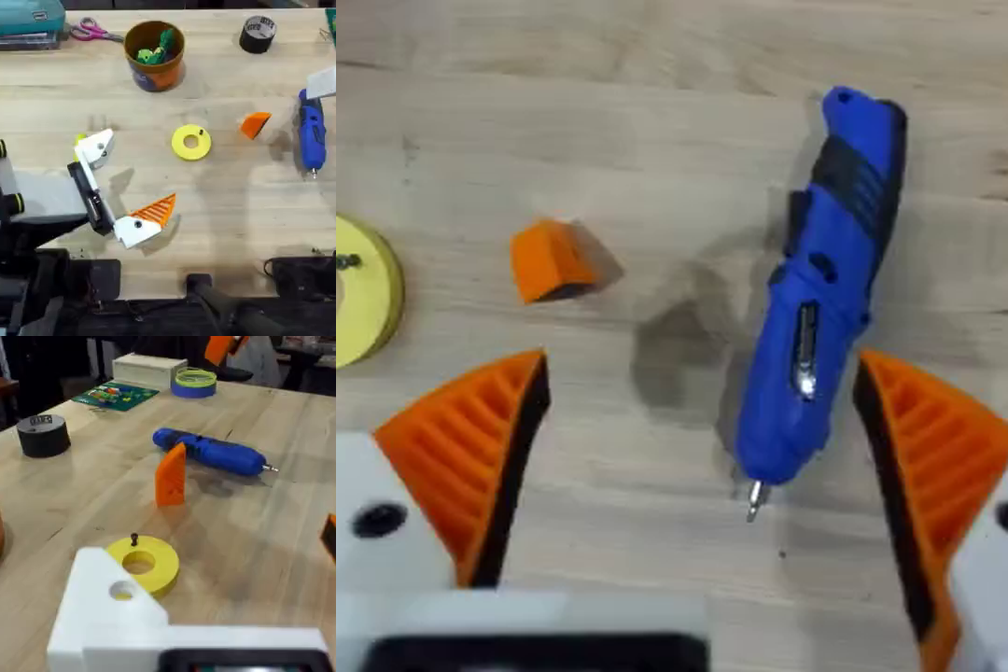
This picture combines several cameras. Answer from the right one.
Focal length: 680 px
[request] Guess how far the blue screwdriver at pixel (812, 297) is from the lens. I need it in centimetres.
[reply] 34.3 centimetres
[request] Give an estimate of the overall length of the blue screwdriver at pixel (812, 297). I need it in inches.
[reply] 8.0 inches
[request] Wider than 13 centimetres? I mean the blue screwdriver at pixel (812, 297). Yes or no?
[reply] no
